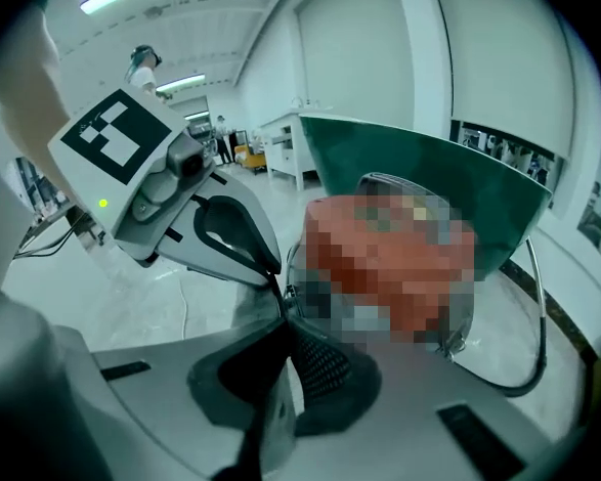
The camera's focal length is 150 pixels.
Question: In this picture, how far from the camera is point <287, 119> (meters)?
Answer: It's roughly 1.222 m from the lens.

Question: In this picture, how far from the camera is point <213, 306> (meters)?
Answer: It's roughly 0.543 m from the lens.

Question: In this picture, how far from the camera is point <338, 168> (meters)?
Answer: It's roughly 0.656 m from the lens.

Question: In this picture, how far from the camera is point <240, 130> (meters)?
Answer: It's roughly 4.218 m from the lens.

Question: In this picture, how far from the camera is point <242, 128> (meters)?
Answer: It's roughly 4.212 m from the lens.

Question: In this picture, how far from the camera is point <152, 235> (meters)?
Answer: It's roughly 0.077 m from the lens.

